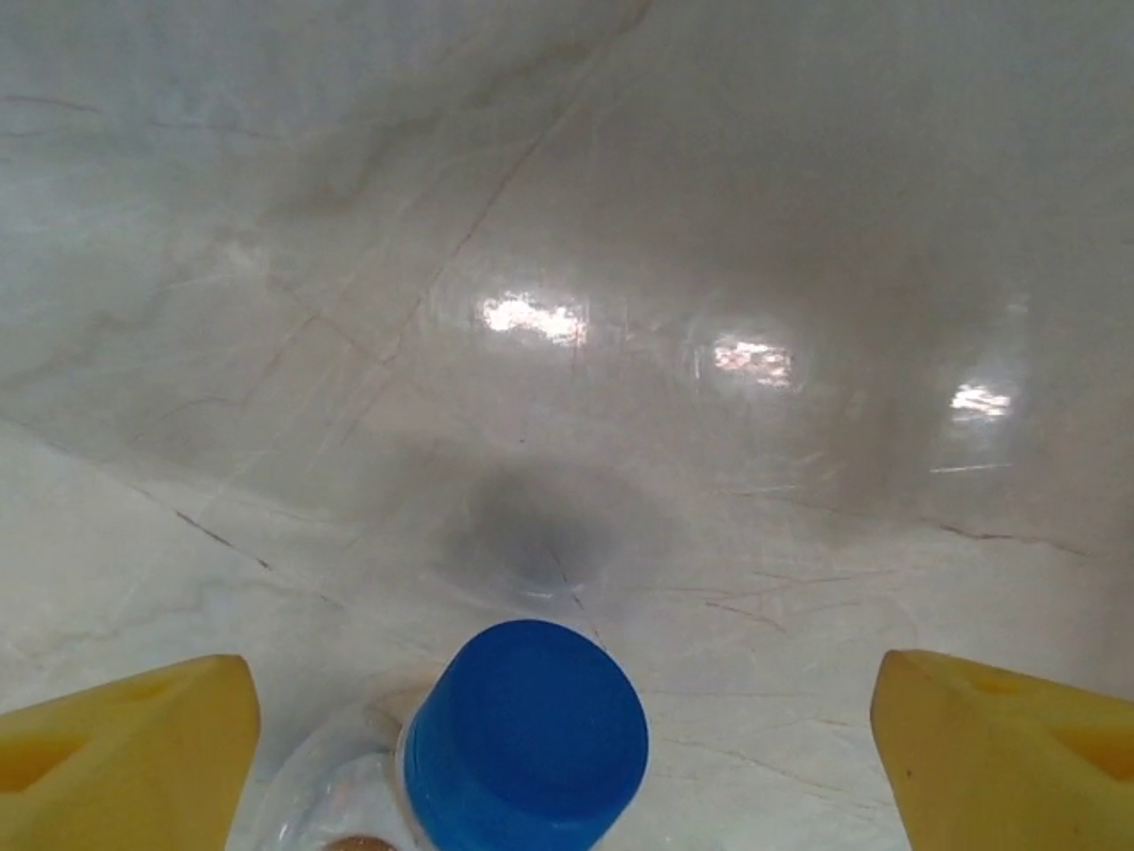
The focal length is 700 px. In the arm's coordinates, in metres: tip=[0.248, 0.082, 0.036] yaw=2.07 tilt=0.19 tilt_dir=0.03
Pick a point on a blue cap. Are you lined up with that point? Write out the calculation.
Blue cap: pixel (528, 731)
Going straight down, the gripper lands at: (562, 691)
Gap right in the picture ≈ -0.004 m
Gap up in the picture ≈ 0.000 m
Picture right, in the arm's axes = (cos(yaw), sin(yaw)) = (cos(2.07), sin(2.07)) = (-0.479, 0.878)
Picture up, in the arm's axes = (-sin(yaw), cos(yaw)) = (-0.878, -0.479)
Move = gap right × picture right + gap up × picture up = -0.004 × (-0.479, 0.878) + 0.000 × (-0.878, -0.479) = (0.002, -0.004) m
Target = tip + move = (0.248, 0.082) + (0.002, -0.004) = (0.250, 0.078) m
Distance to move = √(0.002² + (-0.004)²) = 0.004 m
Lined up (within 0.02 m)? 0.004 < 0.02, so yes
